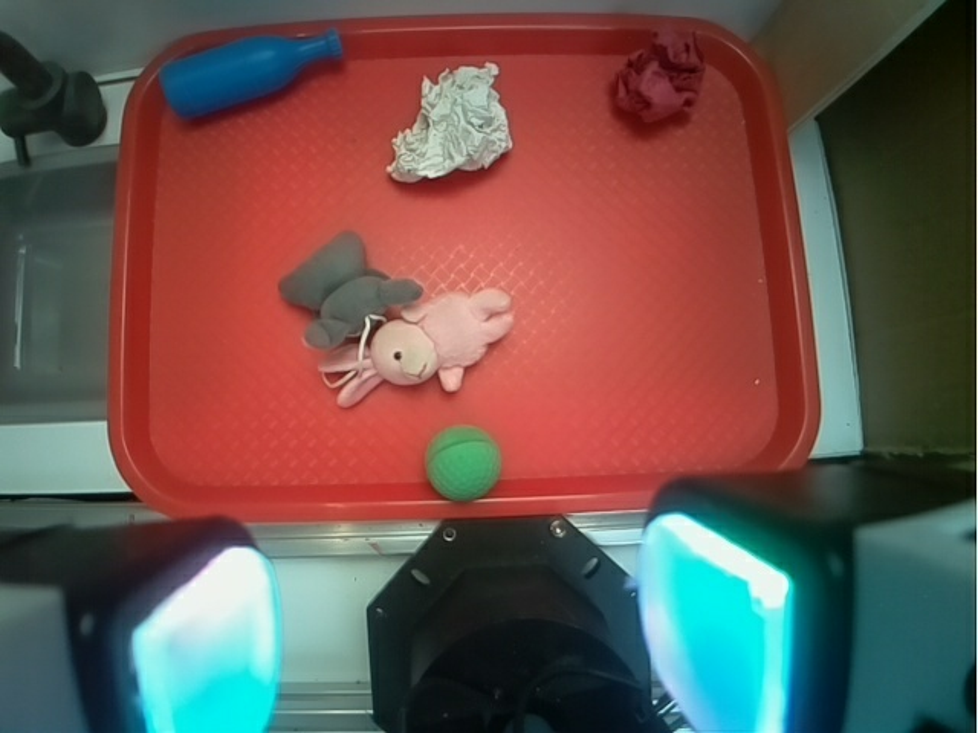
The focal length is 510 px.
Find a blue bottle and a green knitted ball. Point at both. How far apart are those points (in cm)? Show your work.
Blue bottle: pixel (248, 71), depth ~ 29.3 cm
Green knitted ball: pixel (463, 463), depth ~ 27.0 cm
Gap across the image ~ 26.6 cm
Depth gap = 29.3 - 27.0 = 2.3 cm
Distance = sqrt(gap across the image**2 + depth gap**2) = sqrt(26.6**2 + 2.3**2) = 26.7 cm
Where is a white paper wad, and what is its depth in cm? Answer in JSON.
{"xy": [448, 124], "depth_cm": 30.0}
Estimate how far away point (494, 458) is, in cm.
27.5
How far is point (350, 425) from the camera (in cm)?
29.8
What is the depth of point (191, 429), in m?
0.30
